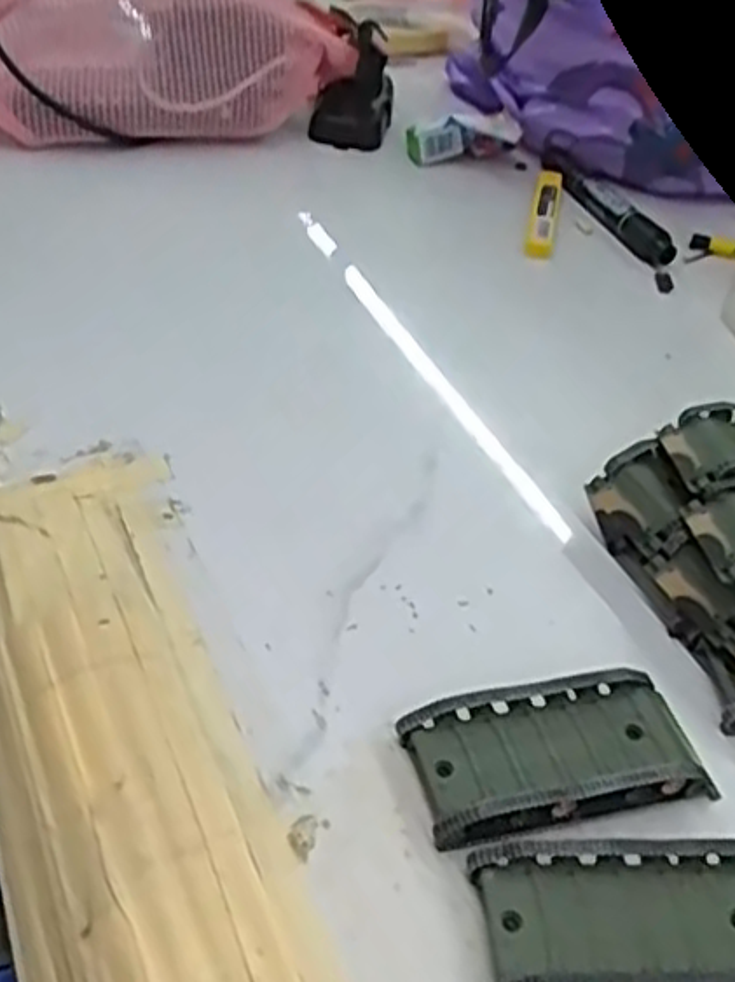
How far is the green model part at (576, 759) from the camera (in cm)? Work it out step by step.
Edge pixels: (418, 780), (681, 729)
Actual span across the view ≈ 8.6 cm
Span in pixels = √((681 − 418)² + (780 − 729)²) = 268 px
Focal length ≈ 1010 px
Distance = focal length × actual span / span in pixels = 1010 × 8.6 / 268 = 32.4 cm
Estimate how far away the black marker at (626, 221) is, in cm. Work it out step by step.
Edge pixels: (563, 174), (674, 259)
Actual span across the view ≈ 8.8 cm
Span in pixels = √((674 − 563)² + (259 − 174)²) = 140 px
Distance = focal length × actual span / span in pixels = 1010 × 8.8 / 140 = 63.5 cm
